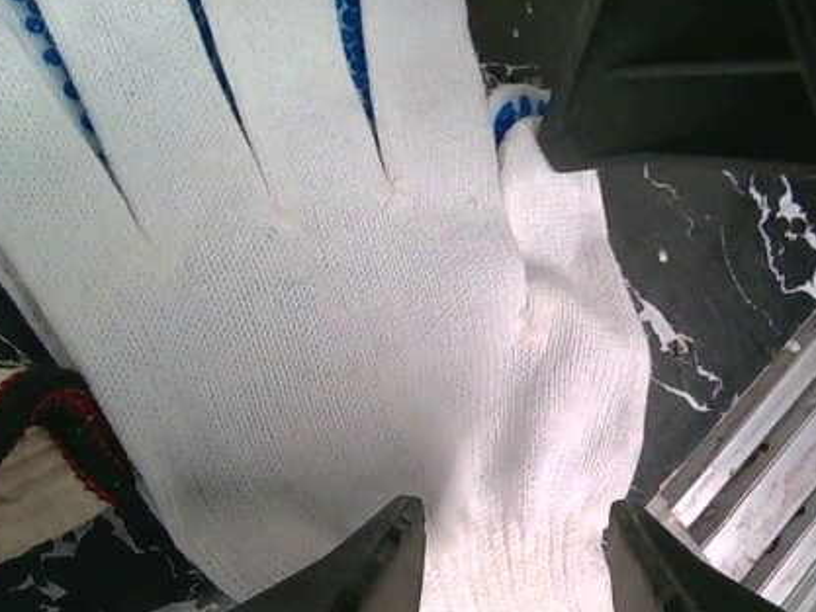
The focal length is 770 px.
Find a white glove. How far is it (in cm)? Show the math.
Position in the image: (323, 319)
Edges: (126, 447), (538, 155)
Size in the image = √((538 − 126)² + (447 − 155)²) = 505 px
Actual size ≈ 11.9 cm
Distance = focal length × actual size / size in the image = 770 × 11.9 / 505 = 18.1 cm
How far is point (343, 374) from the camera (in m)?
0.18
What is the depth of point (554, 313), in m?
0.20
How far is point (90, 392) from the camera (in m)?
0.15
